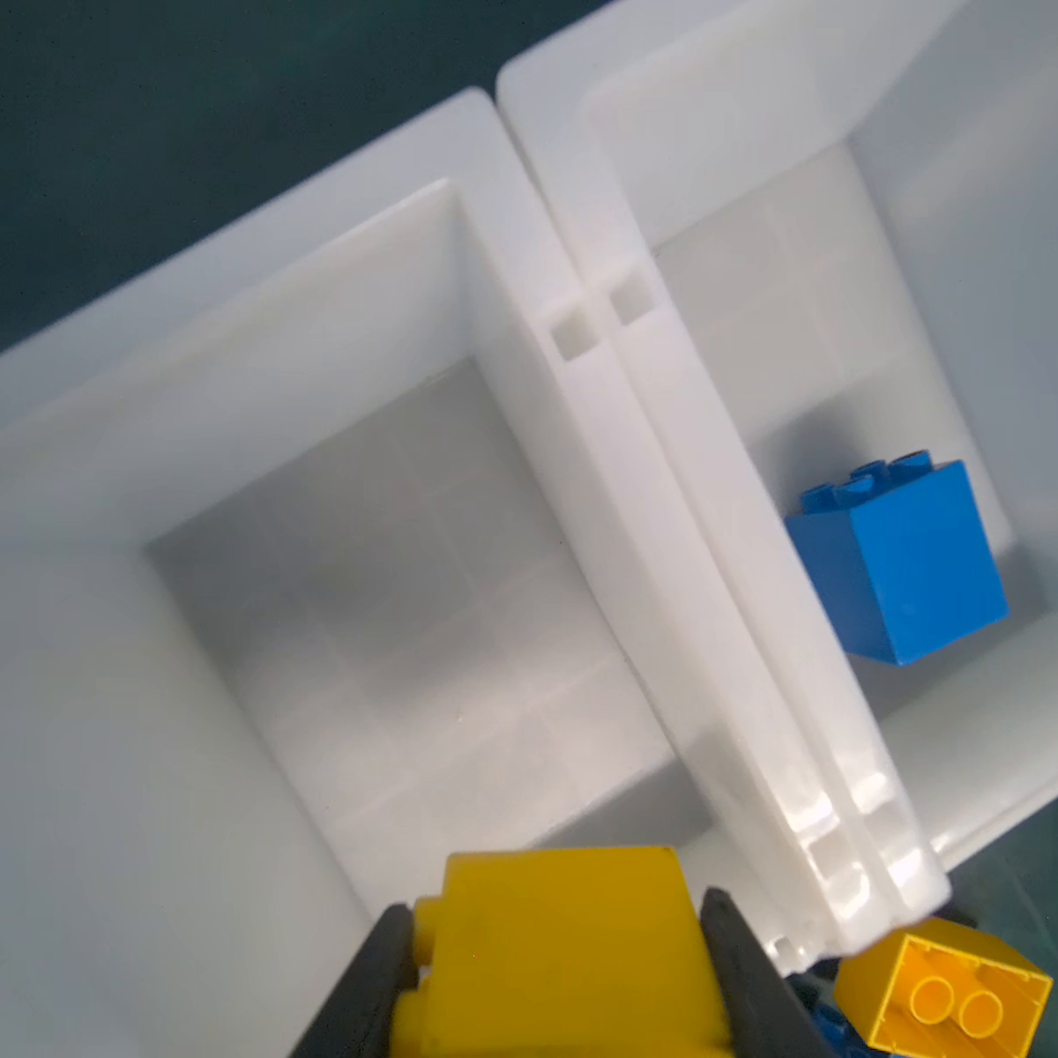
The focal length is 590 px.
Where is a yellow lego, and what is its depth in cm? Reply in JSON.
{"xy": [558, 942], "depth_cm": 7.8}
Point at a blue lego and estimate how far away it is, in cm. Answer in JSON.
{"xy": [888, 534], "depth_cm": 14.3}
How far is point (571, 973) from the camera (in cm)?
7.5
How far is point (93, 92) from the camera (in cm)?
15.2
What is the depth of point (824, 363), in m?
0.171
